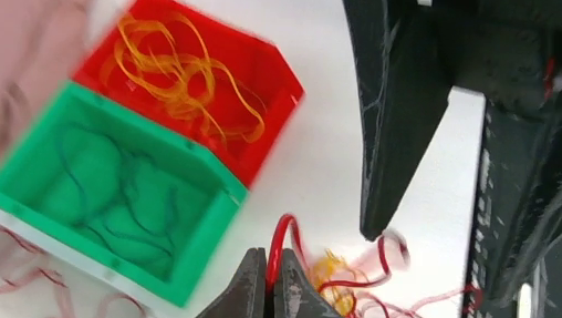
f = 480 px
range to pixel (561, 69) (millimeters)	162
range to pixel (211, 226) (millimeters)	410
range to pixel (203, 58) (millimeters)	476
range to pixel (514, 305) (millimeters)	448
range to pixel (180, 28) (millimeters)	463
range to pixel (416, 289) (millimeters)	447
